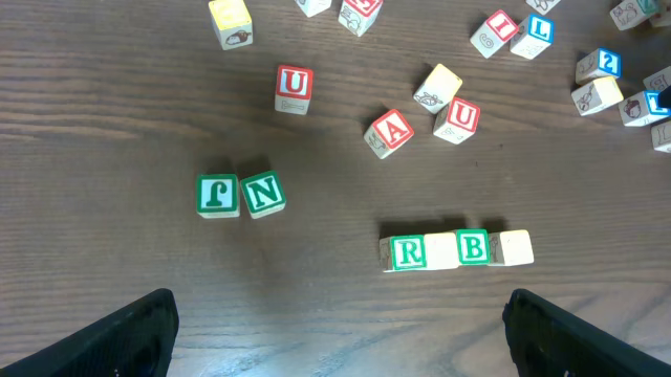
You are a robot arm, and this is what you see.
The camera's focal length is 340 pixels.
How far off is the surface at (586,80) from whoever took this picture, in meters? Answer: 0.386 meters
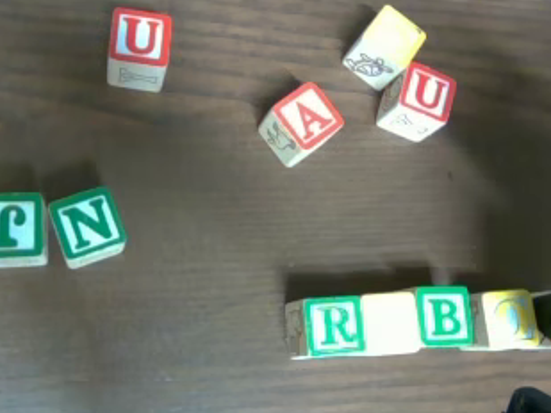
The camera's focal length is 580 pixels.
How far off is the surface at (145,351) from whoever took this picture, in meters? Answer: 0.284 meters
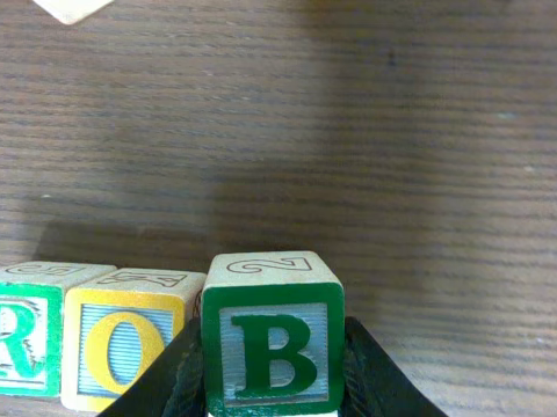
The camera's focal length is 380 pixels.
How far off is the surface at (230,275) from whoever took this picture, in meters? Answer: 0.084 meters
